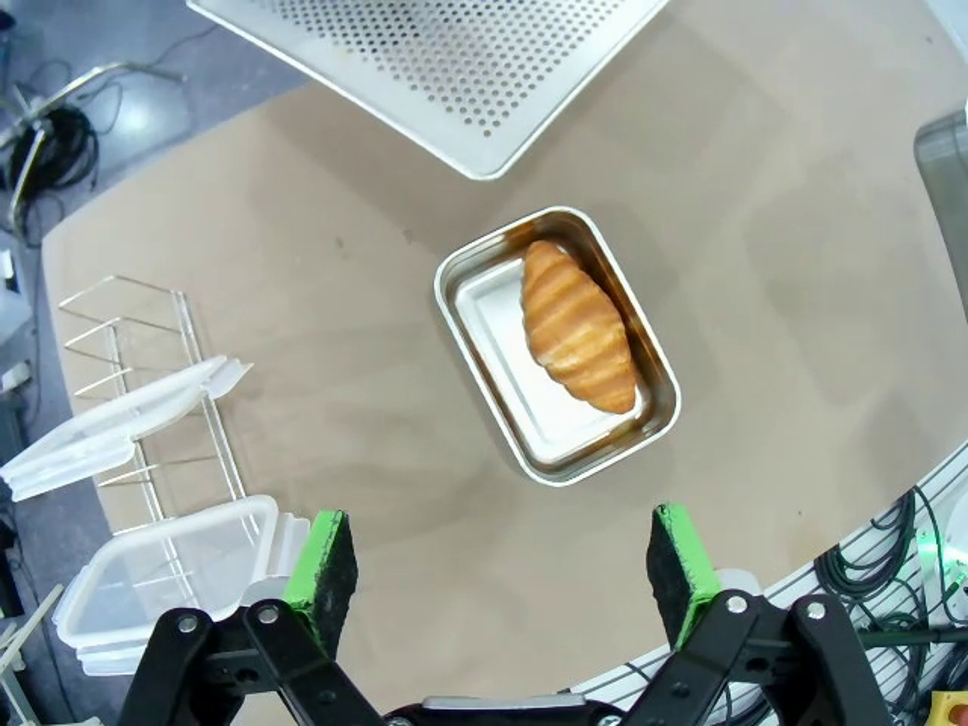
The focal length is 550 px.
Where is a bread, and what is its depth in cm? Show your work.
Pixel: (572, 321)
Opposite edges: (524, 278), (635, 394)
Apparent size = √((635 - 524)² + (394 - 278)²) = 161 px
Actual size ≈ 12.1 cm
Depth = focal length · actual size / apparent size = 550 · 12.1 / 161 = 41.3 cm
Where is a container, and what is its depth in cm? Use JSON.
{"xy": [563, 439], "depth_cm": 42.7}
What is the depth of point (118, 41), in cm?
142.8
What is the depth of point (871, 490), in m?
0.424
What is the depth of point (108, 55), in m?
1.424
